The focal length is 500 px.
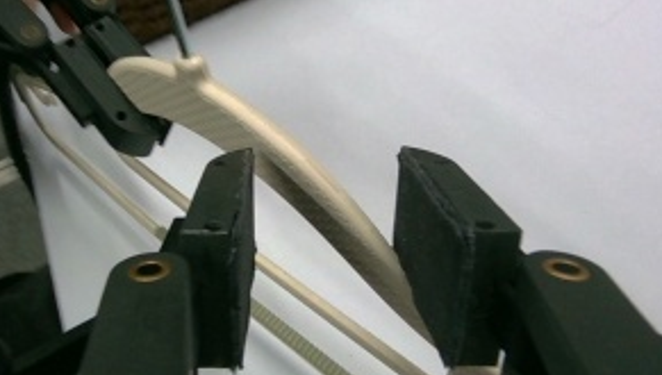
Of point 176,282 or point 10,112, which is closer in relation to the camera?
point 176,282

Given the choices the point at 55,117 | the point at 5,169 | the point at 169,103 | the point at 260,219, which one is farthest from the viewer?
the point at 5,169

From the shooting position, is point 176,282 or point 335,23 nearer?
point 176,282

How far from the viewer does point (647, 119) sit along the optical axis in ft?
0.88

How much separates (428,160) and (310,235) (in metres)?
0.15

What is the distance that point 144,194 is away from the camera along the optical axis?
27.7cm

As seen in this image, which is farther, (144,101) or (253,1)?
(253,1)

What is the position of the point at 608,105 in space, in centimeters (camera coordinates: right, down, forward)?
(14.8, -4.5, 27.8)

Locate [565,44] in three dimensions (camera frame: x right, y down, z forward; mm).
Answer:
(144, -89, 315)

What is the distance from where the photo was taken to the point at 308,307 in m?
0.22

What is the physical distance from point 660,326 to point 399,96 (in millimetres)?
169

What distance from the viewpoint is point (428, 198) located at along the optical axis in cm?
8.6

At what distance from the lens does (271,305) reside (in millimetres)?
222

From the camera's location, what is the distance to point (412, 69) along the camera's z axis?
31.8 centimetres

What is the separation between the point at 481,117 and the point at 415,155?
20.0 centimetres

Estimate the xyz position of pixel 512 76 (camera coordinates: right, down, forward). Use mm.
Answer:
(107, -67, 302)

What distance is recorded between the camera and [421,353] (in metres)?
0.20

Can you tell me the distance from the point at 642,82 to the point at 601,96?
0.03 metres

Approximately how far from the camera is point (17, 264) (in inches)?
43.10

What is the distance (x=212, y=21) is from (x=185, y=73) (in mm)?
302

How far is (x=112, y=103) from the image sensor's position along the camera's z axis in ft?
0.45

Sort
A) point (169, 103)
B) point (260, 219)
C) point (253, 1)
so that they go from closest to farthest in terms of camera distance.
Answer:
point (169, 103) → point (260, 219) → point (253, 1)
